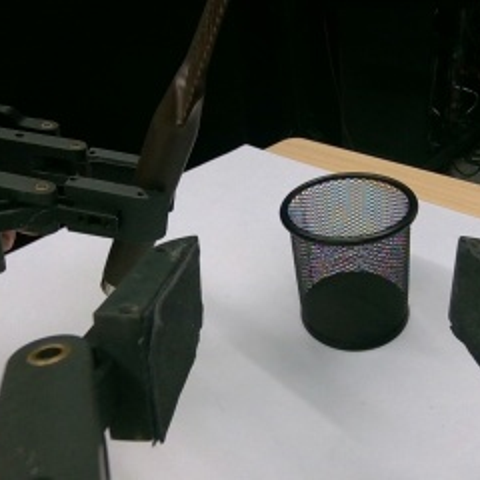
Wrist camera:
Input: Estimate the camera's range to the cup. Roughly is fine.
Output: Roughly 33 centimetres from the viewpoint.
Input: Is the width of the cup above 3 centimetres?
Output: Yes
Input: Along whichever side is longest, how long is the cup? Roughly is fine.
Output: Best guess, 13 centimetres.
